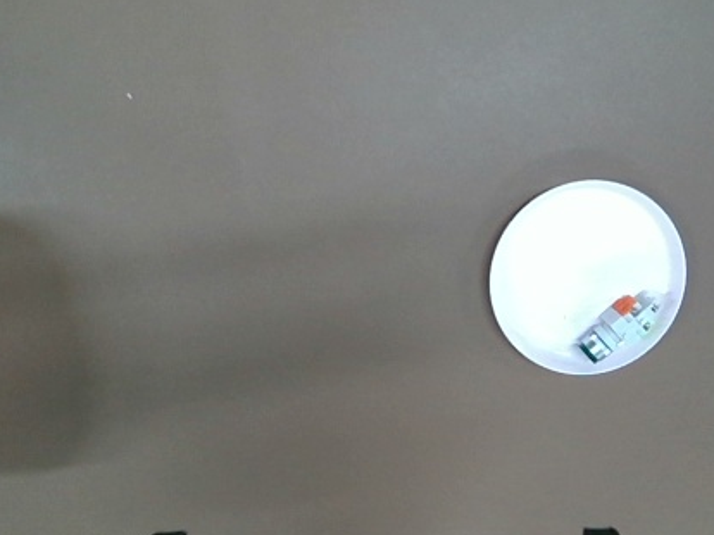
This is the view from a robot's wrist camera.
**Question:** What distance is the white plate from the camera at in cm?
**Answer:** Approx. 61.3 cm.

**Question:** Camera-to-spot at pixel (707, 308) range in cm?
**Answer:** Approx. 61.5 cm.

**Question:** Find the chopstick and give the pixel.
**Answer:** Not in this picture.

